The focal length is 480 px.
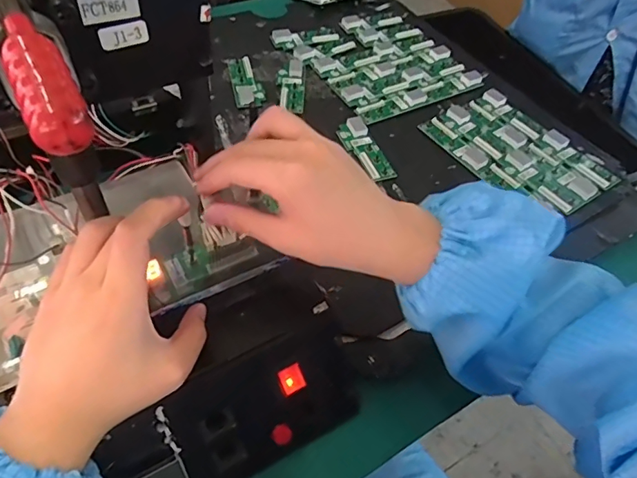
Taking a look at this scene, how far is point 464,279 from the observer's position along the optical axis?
28.6cm

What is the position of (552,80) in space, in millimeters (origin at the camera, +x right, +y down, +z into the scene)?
(505, -342, 1047)

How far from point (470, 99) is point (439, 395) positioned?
1.383 ft

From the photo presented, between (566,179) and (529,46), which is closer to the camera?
(566,179)

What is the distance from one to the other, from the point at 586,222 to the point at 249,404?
40.4 centimetres

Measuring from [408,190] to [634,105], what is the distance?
2.556 ft

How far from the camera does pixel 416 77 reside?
67.1 cm

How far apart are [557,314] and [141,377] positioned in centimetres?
26.3

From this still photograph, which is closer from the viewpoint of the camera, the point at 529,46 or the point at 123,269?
the point at 123,269

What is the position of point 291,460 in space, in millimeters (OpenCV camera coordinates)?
(-22, 176, 382)

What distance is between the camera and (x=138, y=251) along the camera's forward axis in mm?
258

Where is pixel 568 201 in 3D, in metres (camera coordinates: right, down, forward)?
(0.277, -0.041, 0.537)

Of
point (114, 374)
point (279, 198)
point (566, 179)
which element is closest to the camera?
point (114, 374)

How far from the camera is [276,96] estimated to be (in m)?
0.62

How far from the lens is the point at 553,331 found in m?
0.33

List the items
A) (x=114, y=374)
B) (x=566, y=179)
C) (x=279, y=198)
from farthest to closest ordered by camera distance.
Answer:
(x=566, y=179) → (x=279, y=198) → (x=114, y=374)

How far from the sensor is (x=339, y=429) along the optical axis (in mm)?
400

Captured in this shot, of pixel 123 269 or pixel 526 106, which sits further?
pixel 526 106

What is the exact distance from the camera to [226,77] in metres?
0.63

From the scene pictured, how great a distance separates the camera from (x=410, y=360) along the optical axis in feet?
1.37

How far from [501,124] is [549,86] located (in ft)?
1.76

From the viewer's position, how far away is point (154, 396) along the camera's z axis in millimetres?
263

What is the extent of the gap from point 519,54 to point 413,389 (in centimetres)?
94.7
